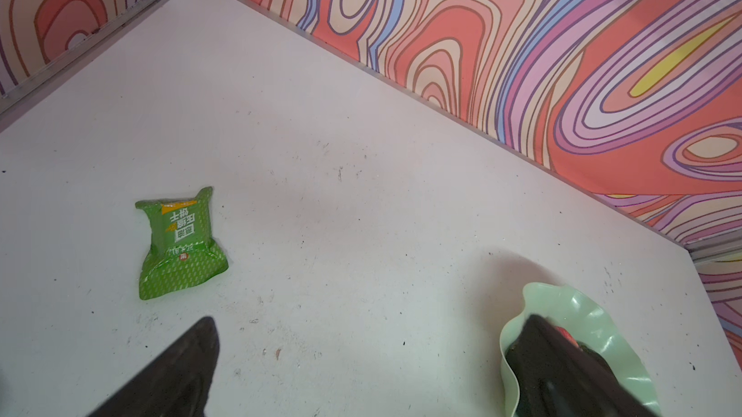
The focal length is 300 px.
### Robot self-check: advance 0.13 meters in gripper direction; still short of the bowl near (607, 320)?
Yes

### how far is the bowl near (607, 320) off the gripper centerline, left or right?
Right by 30.7 centimeters

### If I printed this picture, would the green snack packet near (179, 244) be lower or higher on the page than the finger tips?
Higher

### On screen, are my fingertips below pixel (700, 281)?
Yes

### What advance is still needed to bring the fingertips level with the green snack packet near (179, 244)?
15.5 centimeters

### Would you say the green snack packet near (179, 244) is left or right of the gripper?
Left

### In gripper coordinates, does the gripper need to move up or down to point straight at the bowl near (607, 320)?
Down

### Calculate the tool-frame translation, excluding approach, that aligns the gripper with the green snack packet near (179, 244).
Left by 16.6 centimeters, down by 9.6 centimeters

